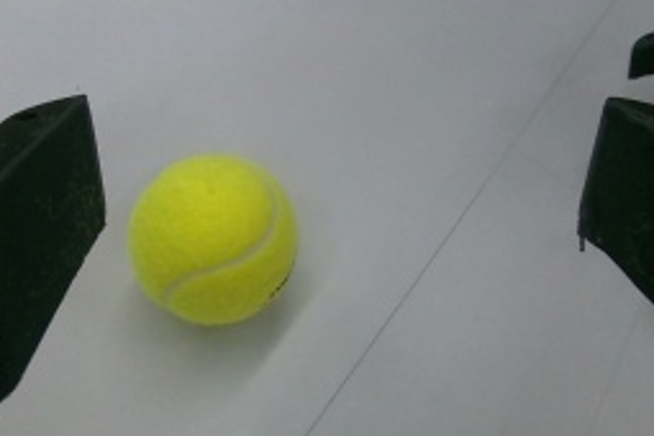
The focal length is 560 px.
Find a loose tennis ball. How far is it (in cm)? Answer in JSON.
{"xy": [214, 237], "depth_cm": 19.3}
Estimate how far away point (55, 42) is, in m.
0.321
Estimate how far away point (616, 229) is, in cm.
8.9
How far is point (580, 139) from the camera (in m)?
0.328
